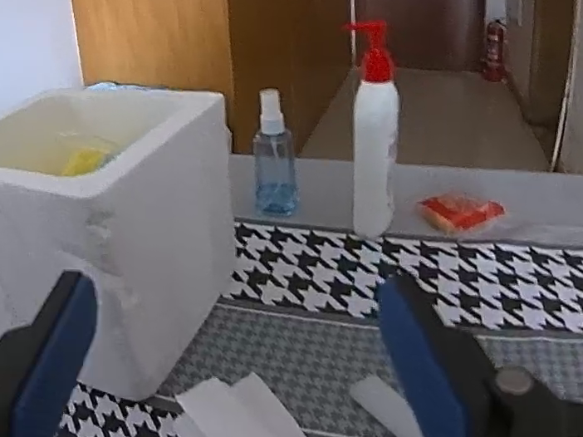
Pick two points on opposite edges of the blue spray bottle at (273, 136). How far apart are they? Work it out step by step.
Physical span ≈ 13.4 cm
Opposite edges: (271, 88), (277, 216)
Span in pixels = √((277 - 271)² + (216 - 88)²) = 128 px
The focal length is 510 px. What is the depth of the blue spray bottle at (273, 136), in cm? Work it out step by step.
Depth = focal length · physical span / span in pixels = 510 · 13.4 / 128 = 53.4 cm
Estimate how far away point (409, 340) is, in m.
0.093
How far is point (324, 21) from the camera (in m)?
2.851
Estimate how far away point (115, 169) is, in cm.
27.0
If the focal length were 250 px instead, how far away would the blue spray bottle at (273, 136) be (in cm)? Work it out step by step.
Depth = focal length · physical span / span in pixels = 250 · 13.4 / 128 = 26.2 cm
